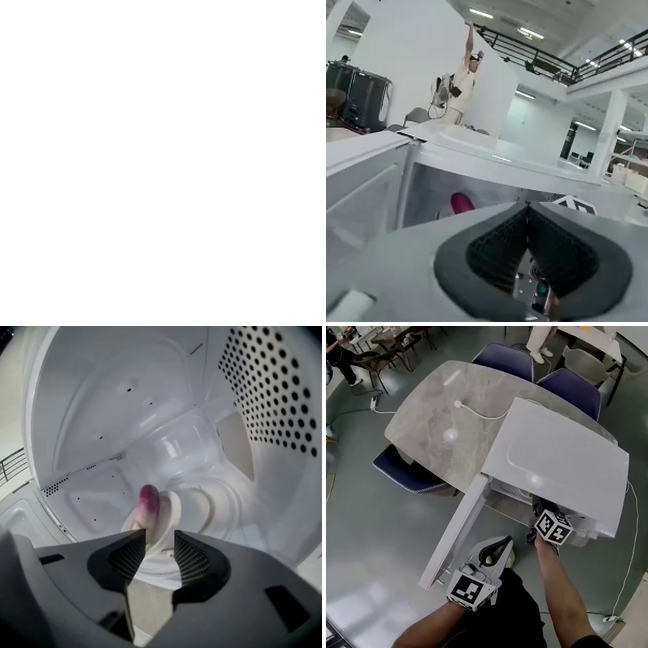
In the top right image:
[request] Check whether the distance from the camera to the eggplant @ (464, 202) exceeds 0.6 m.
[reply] no
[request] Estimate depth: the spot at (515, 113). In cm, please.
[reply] That's 511.3 cm.
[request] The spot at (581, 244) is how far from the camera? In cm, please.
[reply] 6.3 cm or so.
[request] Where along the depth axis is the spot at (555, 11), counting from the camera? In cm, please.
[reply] Roughly 347.7 cm from the viewpoint.
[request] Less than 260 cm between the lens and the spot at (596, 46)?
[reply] no
